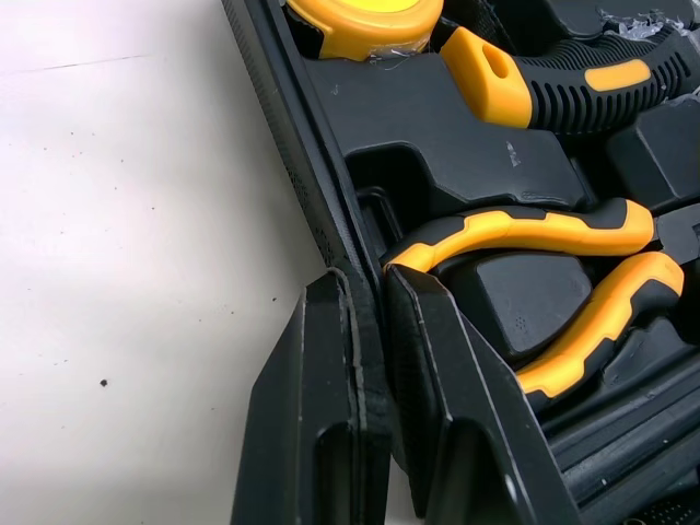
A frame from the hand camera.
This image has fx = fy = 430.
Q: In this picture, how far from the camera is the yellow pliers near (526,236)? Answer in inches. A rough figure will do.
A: 4 inches.
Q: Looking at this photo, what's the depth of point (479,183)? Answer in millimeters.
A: 115 millimeters.
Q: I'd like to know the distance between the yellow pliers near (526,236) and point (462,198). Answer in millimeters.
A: 20 millimeters.
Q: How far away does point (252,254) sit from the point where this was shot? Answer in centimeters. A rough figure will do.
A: 12 centimeters.
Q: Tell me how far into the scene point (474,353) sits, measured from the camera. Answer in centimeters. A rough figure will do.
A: 7 centimeters.
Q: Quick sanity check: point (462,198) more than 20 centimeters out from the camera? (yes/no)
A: No.
